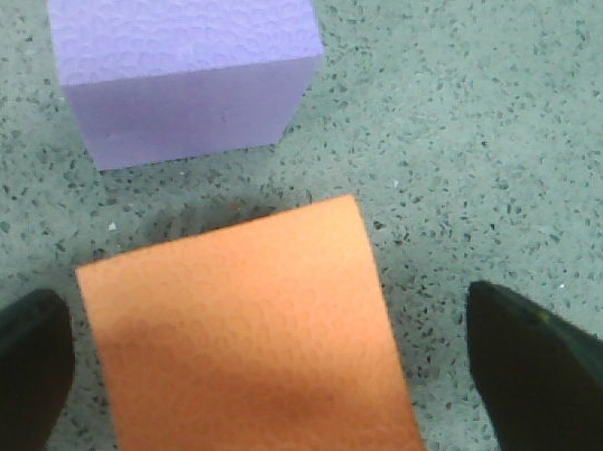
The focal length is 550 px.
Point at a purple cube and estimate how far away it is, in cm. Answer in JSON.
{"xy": [188, 54], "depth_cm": 12.3}
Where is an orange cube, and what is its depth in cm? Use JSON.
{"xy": [248, 350], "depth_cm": 10.7}
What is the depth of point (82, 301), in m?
0.161
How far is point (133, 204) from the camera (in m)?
0.171
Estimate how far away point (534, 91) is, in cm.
20.7
